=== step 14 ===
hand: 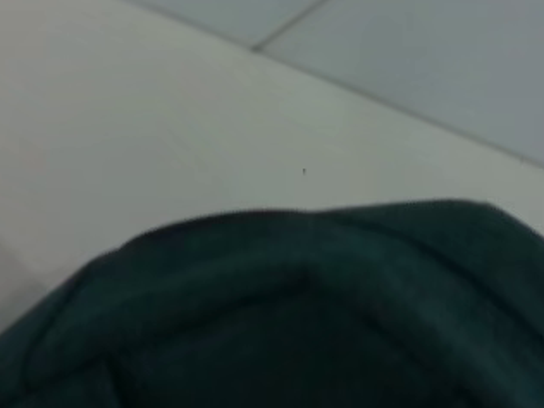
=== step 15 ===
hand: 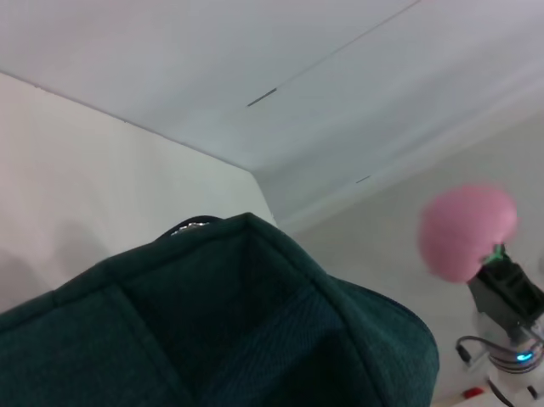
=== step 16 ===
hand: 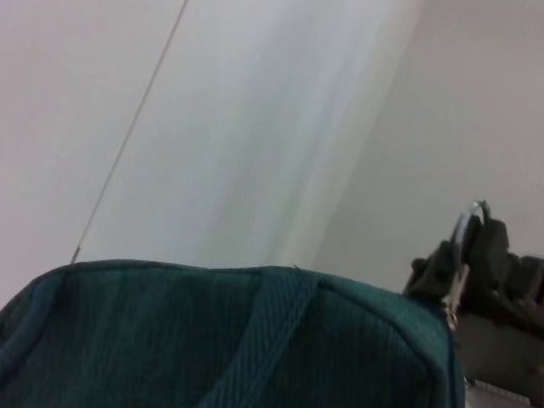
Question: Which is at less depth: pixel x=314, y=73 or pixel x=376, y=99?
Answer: pixel x=314, y=73

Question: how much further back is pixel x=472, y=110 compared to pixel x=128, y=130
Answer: 0.946 m

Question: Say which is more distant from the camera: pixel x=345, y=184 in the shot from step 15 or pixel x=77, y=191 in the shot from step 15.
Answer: pixel x=345, y=184 in the shot from step 15

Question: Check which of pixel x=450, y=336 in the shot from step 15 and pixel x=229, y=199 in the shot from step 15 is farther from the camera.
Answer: pixel x=450, y=336 in the shot from step 15

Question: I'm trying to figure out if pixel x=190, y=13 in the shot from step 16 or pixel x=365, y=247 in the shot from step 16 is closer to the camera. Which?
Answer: pixel x=190, y=13 in the shot from step 16

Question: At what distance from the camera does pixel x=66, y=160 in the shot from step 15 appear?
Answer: 0.451 m

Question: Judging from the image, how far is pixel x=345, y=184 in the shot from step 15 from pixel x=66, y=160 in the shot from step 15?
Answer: 0.923 m

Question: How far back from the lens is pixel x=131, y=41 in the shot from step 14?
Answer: 0.470 m

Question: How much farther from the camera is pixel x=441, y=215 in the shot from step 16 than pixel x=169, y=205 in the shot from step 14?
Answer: 1.085 m

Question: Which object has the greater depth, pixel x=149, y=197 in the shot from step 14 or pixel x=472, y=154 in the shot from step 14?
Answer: pixel x=472, y=154 in the shot from step 14

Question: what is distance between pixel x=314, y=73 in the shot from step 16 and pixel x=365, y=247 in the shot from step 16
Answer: 0.641 m

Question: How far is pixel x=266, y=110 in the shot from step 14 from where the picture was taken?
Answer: 0.525 m

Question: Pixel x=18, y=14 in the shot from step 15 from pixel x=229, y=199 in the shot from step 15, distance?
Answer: 0.431 m

